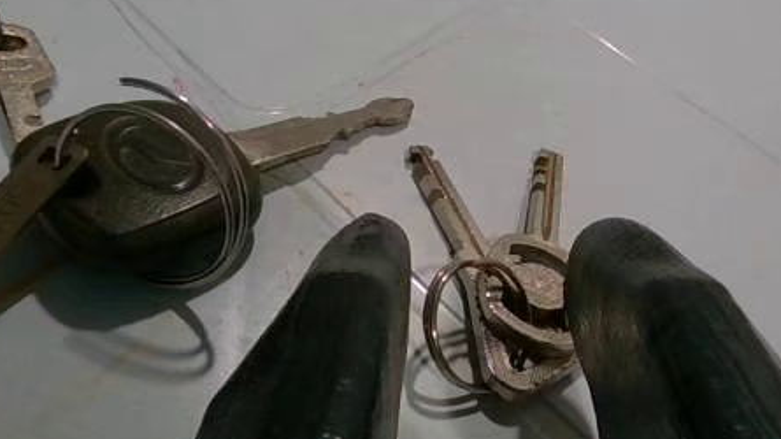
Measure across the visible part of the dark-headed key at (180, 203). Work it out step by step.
Actual size ≈ 2.7 cm
Edges: (180, 104), (181, 276)
Size in the image = √((181 - 180)² + (276 - 104)²) = 172 px
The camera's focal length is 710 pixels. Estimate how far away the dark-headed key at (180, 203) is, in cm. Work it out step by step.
Depth = focal length × actual size / size in the image = 710 × 2.7 / 172 = 11.1 cm
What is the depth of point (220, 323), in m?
0.110
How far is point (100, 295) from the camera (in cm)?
10.8
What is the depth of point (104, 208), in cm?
10.0
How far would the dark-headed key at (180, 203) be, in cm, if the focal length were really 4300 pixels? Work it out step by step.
Depth = focal length × actual size / size in the image = 4300 × 2.7 / 172 = 67.5 cm
